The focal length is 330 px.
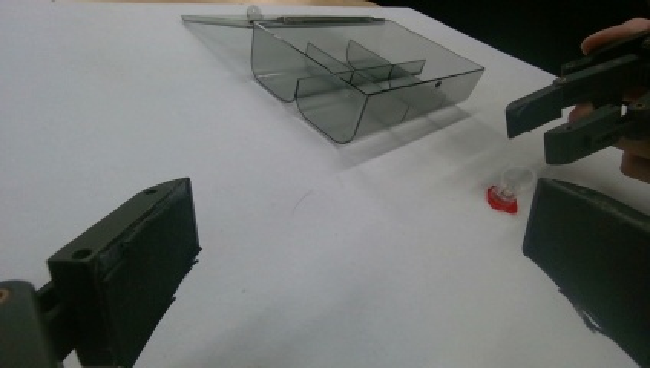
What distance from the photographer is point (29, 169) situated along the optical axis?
159 millimetres

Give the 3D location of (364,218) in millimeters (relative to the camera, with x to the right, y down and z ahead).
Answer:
(22, 20, 190)

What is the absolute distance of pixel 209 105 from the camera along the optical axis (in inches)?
9.40

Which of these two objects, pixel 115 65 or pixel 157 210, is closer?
pixel 157 210

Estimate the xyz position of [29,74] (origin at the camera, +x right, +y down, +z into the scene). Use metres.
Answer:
(-0.191, -0.071, 0.214)

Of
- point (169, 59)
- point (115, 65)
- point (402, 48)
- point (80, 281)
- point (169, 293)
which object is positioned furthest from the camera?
point (402, 48)

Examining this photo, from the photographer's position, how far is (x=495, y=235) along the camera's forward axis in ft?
0.679

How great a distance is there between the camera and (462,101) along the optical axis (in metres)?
0.361

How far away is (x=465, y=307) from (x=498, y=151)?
18.2 cm

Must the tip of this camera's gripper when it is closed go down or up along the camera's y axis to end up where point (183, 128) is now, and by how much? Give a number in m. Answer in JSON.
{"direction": "up", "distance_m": 0.038}

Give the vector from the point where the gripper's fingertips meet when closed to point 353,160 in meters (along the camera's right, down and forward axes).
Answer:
(0.010, -0.018, 0.119)

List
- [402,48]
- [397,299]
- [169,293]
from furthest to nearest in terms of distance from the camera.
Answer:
[402,48] → [397,299] → [169,293]

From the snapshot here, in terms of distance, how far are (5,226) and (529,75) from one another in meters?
0.602

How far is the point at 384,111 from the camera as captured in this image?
23.3cm

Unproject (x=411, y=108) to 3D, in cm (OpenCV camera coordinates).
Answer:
(6.8, -6.0, 26.3)

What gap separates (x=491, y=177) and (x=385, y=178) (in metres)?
0.096

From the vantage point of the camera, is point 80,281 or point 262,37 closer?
point 80,281

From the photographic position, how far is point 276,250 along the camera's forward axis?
15.9cm

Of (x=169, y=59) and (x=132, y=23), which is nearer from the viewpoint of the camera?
(x=169, y=59)

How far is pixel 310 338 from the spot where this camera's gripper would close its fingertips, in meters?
0.064

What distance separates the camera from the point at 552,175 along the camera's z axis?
286mm

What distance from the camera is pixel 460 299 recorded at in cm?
16.4

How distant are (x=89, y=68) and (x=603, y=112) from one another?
1.110ft

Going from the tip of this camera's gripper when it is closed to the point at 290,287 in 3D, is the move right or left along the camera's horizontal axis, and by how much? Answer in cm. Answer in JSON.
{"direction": "left", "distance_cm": 2.5}

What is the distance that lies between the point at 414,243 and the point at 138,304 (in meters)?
0.148

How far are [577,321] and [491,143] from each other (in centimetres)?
17.1

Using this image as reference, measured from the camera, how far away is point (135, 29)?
302 millimetres
